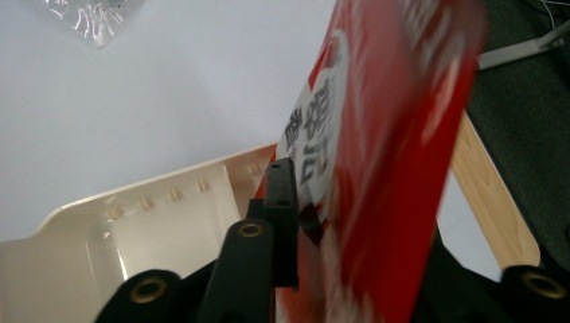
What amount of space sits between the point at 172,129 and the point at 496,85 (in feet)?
4.71

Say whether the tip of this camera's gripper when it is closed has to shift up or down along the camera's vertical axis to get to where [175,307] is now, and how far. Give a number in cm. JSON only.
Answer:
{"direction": "down", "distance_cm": 2.2}

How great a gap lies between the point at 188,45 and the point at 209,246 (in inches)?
8.21

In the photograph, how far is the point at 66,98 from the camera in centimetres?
27.4

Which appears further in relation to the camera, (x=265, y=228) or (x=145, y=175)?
(x=145, y=175)

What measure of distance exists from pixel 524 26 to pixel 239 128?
169.2 centimetres

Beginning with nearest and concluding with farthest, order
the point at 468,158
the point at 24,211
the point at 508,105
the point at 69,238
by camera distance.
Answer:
1. the point at 69,238
2. the point at 24,211
3. the point at 468,158
4. the point at 508,105

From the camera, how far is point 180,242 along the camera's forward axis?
25.8cm

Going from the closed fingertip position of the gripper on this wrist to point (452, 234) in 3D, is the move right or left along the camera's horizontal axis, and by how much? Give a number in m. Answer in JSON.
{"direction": "right", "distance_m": 0.172}

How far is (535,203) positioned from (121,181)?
1.45m

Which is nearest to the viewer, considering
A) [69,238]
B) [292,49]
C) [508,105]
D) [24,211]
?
[69,238]

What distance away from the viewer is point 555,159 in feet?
3.98

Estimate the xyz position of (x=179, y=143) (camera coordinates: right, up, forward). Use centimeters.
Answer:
(-10.2, 1.8, 28.3)

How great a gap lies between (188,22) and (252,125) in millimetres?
135

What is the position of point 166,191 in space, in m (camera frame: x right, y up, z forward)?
(-0.102, -0.026, 0.251)

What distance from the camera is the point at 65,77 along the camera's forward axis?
0.912ft

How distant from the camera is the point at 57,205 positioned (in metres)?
0.25

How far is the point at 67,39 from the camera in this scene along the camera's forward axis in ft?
0.94

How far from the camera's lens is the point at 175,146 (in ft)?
0.93

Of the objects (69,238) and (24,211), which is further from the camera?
(24,211)

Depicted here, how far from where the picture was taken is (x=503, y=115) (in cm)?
121.9

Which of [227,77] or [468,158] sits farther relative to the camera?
[468,158]

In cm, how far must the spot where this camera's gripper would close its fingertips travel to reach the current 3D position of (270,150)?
14.2

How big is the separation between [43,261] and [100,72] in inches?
7.14

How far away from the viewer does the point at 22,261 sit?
17.7 cm

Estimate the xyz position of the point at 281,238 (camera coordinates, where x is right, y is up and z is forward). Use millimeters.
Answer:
(-1, -22, 82)

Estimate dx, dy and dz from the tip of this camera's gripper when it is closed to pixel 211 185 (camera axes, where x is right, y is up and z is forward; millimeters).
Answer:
(-76, -15, 159)
